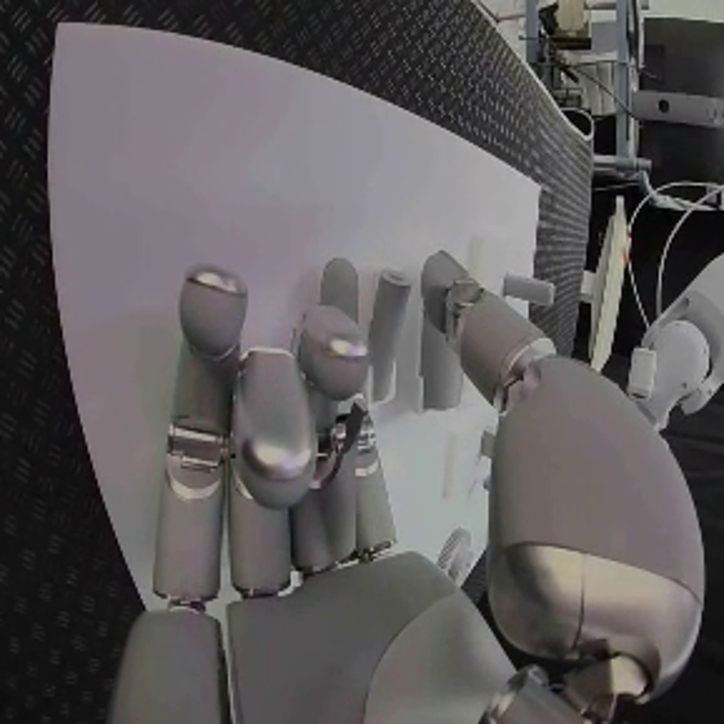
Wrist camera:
| the spot at x=615, y=256 z-depth | 105.6 cm |
| the spot at x=615, y=281 camera depth | 113.4 cm |
| camera depth of the spot at x=139, y=214 | 8.5 cm |
| the spot at x=116, y=467 / the spot at x=134, y=249 distance | 5.6 cm |
| depth order the spot at x=141, y=116 vs the spot at x=527, y=224 - farther | the spot at x=527, y=224 |
| Euclidean the spot at x=527, y=224–the spot at x=615, y=281 | 123.2 cm |
| the spot at x=134, y=249 camera distance | 8.7 cm |
